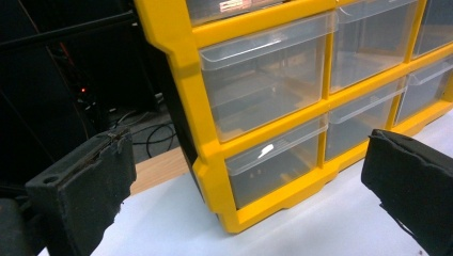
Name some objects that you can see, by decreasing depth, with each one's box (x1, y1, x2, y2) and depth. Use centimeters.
- clear plastic drawer: [395, 57, 453, 124]; 30.8 cm
- clear plastic drawer: [325, 80, 406, 161]; 27.3 cm
- clear plastic drawer: [413, 0, 453, 58]; 26.0 cm
- clear plastic drawer: [225, 115, 327, 208]; 23.8 cm
- clear plastic drawer: [330, 0, 417, 93]; 22.4 cm
- yellow drawer organizer: [136, 0, 453, 233]; 20.3 cm
- clear plastic drawer: [200, 13, 335, 141]; 18.2 cm

